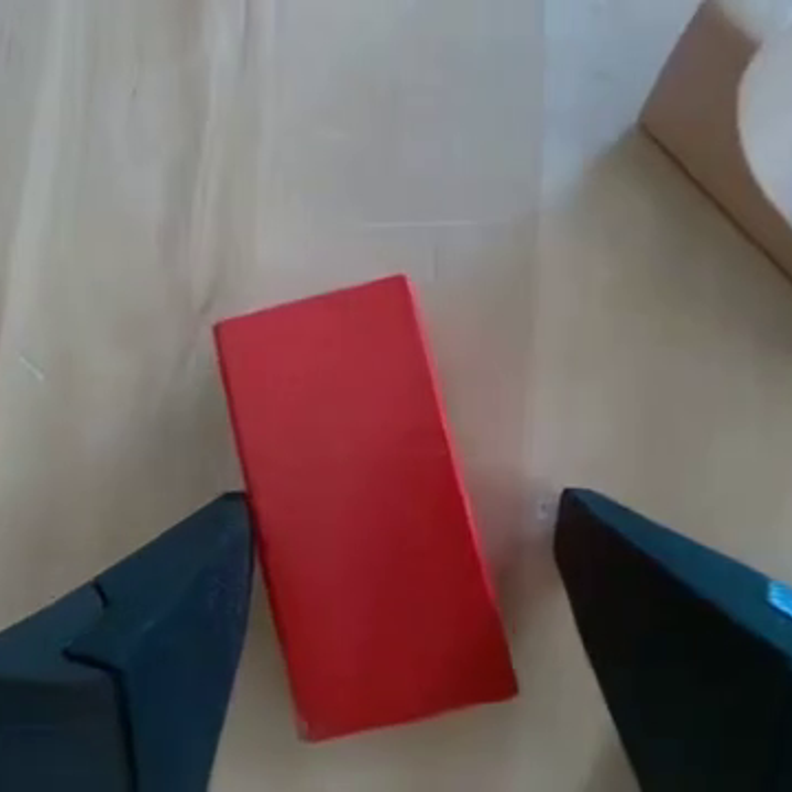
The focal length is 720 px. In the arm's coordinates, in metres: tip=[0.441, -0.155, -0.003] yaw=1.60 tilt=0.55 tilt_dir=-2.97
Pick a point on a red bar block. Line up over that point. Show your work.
Red bar block: pixel (359, 529)
Spot straight below the gripper: (418, 520)
Gap right in the image ≈ -0.008 m
Gap up in the image ≈ -0.002 m
Image right, in the arm's axes = (cos(yaw), sin(yaw)) = (cos(1.60), sin(1.60)) = (-0.029, 1.000)
Image up, in the arm's axes = (-sin(yaw), cos(yaw)) = (-1.000, -0.029)
Move = gap right × image right + gap up × image up = -0.008 × (-0.029, 1.000) + (-0.002) × (-1.000, -0.029) = (0.002, -0.008) m
Target = tip + move = (0.441, -0.155) + (0.002, -0.008) = (0.443, -0.163) m
Length of the move = √(0.002² + (-0.008)²) = 0.008 m
Lined up already (within 0.02 m)? 0.008 < 0.02, so yes
